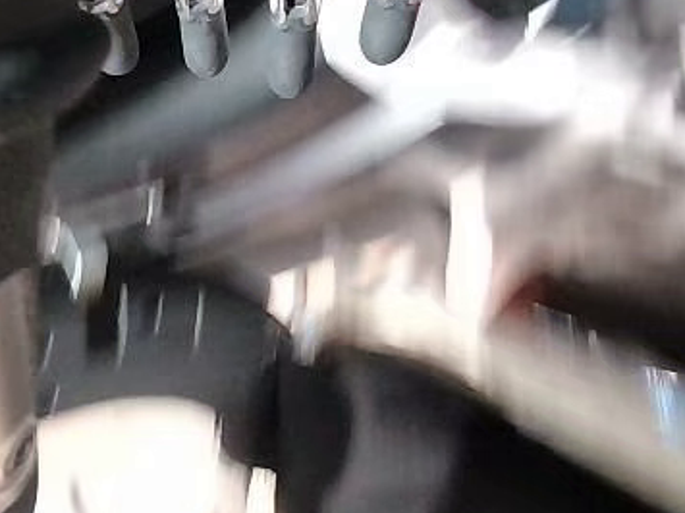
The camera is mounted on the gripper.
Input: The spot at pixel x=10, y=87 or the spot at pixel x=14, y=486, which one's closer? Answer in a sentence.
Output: Of the two, the spot at pixel x=14, y=486 and the spot at pixel x=10, y=87, the one nearest the camera is the spot at pixel x=10, y=87.
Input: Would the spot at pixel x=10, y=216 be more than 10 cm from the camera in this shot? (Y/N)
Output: N
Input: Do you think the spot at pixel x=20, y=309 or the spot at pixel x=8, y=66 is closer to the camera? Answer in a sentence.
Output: Looking at the spot at pixel x=20, y=309 and the spot at pixel x=8, y=66, what sits nearer the lens is the spot at pixel x=8, y=66.
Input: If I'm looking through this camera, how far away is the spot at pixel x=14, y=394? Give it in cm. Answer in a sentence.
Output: Measured from the camera, the spot at pixel x=14, y=394 is 7.8 cm away.
